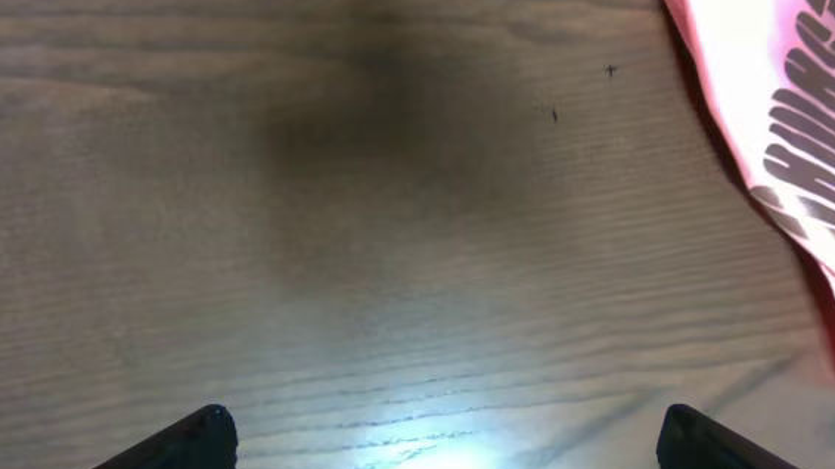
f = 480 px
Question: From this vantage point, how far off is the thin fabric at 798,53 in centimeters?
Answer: ~25.0 cm

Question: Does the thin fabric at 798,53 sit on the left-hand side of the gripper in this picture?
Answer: no

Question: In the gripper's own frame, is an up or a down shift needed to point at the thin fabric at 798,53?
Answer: up

